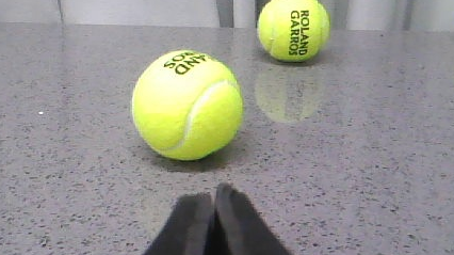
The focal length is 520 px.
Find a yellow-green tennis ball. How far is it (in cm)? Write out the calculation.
Location: (185, 106)
Edges: (131, 105), (242, 105)
Size in the image = 242 - 131 = 111 px
Real size ≈ 6.8 cm
Distance = focal length * real size / size in the image = 520 * 6.8 / 111 = 31.9 cm
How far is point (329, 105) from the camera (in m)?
0.422
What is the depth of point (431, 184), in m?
0.308
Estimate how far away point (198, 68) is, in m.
0.307
